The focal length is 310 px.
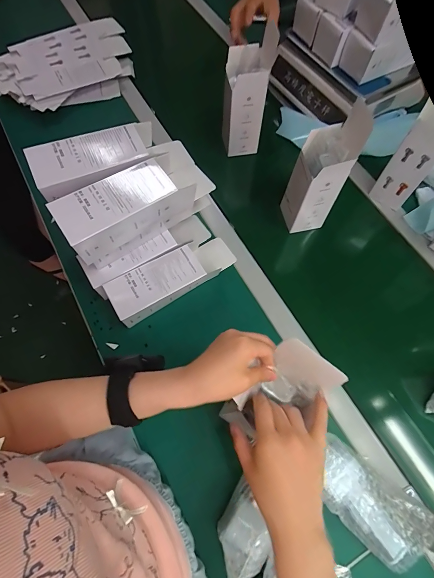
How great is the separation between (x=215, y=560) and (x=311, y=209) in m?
0.584

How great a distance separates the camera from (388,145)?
2.417ft

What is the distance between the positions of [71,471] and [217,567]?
29.5 cm

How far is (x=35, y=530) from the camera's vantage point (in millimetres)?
178

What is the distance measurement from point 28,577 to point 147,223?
39.9cm

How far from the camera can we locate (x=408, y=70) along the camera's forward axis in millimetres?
700

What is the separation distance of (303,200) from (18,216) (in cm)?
140.8

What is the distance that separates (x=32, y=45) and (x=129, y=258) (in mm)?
674

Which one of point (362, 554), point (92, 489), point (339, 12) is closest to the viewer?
point (92, 489)

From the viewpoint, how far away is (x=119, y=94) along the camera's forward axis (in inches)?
31.80

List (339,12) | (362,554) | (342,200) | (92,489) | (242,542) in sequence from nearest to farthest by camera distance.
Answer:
(92,489) → (242,542) → (362,554) → (339,12) → (342,200)

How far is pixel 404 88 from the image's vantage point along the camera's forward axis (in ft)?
2.289

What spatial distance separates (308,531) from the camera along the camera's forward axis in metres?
0.262

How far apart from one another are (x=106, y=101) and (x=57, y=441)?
0.818 metres

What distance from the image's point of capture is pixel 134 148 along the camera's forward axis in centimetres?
46.6

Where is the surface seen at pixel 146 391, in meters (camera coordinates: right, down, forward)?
(-0.073, 0.106, 0.323)

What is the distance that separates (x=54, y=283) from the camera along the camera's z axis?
1400 millimetres

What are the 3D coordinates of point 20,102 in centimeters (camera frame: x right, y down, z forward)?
(-47.5, -45.0, 76.1)

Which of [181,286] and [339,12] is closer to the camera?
[181,286]

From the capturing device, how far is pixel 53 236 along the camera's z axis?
1.683ft

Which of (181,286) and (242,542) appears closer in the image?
(242,542)

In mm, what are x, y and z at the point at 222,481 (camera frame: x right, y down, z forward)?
(10, 314, 512)

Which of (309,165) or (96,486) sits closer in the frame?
(96,486)
